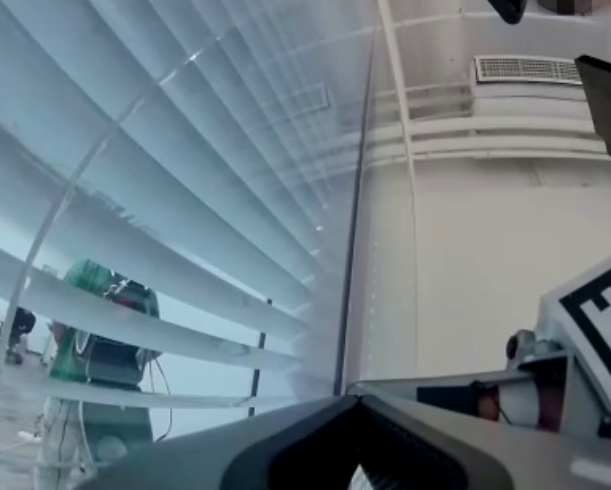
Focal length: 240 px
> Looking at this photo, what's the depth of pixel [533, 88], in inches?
approx. 40.9 inches
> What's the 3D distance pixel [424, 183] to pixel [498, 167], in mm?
approx. 711 millimeters
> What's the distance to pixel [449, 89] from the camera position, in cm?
approx. 156.5 centimeters
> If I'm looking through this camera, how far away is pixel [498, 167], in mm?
approx. 1617 millimeters
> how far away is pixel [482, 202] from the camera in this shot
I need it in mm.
approx. 1517 millimeters
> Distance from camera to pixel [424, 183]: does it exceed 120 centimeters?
yes
